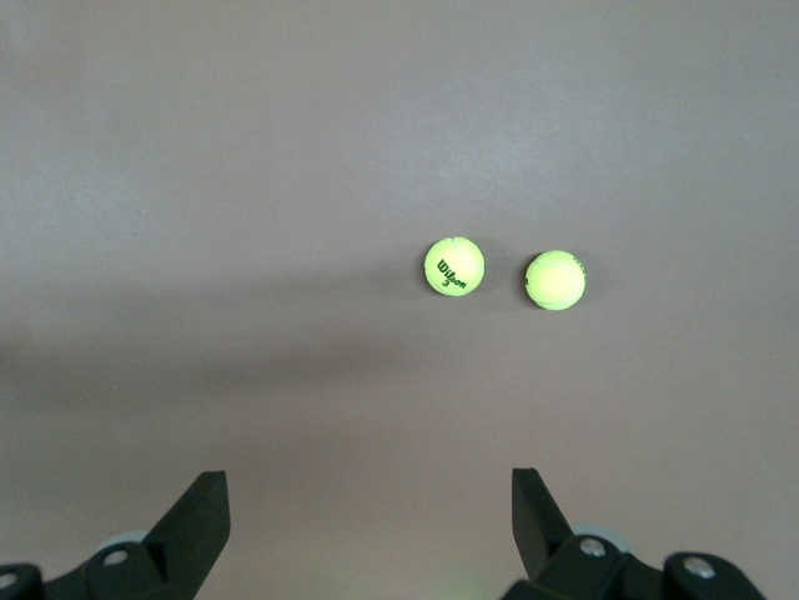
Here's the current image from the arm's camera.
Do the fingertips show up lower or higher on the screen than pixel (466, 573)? Higher
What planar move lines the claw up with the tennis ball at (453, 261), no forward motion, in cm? Right 7.0 cm, then up 6.1 cm
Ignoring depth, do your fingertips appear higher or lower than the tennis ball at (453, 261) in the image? Lower
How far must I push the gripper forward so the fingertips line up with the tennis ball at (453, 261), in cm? About 37.0 cm
